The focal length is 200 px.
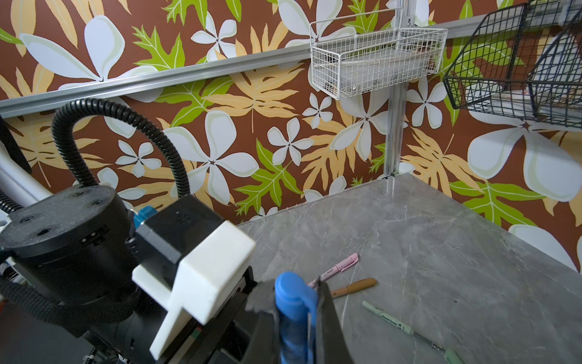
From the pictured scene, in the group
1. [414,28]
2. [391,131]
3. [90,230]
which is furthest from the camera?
[391,131]

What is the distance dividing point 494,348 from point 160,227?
46.8 centimetres

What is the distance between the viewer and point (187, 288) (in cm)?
8.6

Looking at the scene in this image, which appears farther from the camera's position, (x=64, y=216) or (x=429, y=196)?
(x=429, y=196)

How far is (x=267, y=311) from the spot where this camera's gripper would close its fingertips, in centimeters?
2.2

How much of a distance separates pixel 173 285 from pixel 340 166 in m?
0.678

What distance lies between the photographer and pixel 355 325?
357 mm

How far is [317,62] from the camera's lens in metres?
0.502

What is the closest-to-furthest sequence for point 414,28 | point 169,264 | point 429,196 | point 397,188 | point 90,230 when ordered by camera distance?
point 169,264
point 90,230
point 414,28
point 429,196
point 397,188

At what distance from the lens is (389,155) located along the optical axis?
742 mm

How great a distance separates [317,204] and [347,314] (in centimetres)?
32.5

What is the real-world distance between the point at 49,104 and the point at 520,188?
97.4cm

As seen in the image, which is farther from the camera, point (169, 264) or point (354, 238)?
point (354, 238)

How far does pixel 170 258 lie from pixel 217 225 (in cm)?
2.3

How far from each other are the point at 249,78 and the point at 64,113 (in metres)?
0.467

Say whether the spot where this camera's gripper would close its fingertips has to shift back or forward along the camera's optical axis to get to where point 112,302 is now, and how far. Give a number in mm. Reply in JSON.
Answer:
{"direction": "forward", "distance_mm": 46}

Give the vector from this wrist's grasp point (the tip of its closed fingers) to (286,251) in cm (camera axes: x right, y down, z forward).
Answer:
(-0.8, 11.7, 42.5)

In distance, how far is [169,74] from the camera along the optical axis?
44.6 centimetres

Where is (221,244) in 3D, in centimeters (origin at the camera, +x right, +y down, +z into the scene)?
(-3.2, 2.7, 9.4)

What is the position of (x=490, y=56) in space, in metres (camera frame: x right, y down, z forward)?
(0.399, -0.232, 0.407)

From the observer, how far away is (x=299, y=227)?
584mm

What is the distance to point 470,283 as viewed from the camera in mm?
382

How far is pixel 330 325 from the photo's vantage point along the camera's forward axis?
65 millimetres

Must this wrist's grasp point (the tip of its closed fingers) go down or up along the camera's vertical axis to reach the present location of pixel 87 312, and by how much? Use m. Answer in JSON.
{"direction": "down", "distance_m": 0.030}

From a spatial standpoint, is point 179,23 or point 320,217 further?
point 320,217

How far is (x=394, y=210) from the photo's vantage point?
0.574 m

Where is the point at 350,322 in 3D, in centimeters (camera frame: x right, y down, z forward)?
(10.6, 23.5, 36.3)
